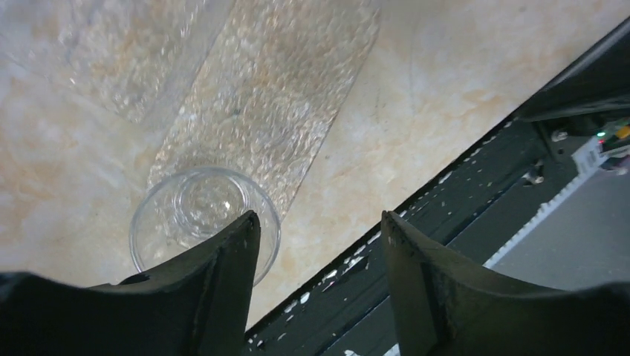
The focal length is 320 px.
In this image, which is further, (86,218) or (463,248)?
(463,248)

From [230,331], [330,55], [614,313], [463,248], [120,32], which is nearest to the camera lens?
[614,313]

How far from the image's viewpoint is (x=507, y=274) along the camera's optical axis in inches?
14.77

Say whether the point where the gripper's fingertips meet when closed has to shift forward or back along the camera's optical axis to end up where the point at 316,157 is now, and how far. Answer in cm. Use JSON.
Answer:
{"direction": "forward", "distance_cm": 14.4}

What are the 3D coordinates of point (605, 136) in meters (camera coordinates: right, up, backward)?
(0.350, 0.051, -0.389)

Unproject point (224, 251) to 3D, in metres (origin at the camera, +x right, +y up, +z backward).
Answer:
(-0.029, -0.022, -0.097)

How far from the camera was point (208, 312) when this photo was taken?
0.080 metres

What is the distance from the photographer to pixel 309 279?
0.311m

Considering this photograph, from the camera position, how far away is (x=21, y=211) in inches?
9.32

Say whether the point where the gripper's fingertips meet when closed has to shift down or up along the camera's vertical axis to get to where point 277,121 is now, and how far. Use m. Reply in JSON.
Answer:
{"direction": "up", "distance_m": 0.069}

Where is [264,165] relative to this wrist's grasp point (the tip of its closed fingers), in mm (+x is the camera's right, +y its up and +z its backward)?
(-48, 31, -132)

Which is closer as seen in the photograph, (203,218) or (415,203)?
(203,218)

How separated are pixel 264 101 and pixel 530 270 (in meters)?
0.368

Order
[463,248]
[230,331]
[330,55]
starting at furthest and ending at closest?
[463,248] > [330,55] > [230,331]

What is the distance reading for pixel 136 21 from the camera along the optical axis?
23.9 centimetres

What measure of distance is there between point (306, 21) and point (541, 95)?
19.0 cm

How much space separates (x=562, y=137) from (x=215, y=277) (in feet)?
1.347

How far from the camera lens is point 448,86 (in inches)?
12.65

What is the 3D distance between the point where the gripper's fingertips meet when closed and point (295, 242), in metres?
0.159

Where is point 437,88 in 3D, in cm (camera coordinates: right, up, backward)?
(11.6, 8.9, -31.8)

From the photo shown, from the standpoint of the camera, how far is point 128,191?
25.5 centimetres

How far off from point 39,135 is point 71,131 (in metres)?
0.020

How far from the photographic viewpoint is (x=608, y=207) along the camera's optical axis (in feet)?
1.340

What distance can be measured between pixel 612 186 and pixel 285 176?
1.383 feet

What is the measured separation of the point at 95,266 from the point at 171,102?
0.480 feet

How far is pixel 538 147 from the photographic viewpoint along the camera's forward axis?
361 mm

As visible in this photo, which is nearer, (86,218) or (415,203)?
(86,218)
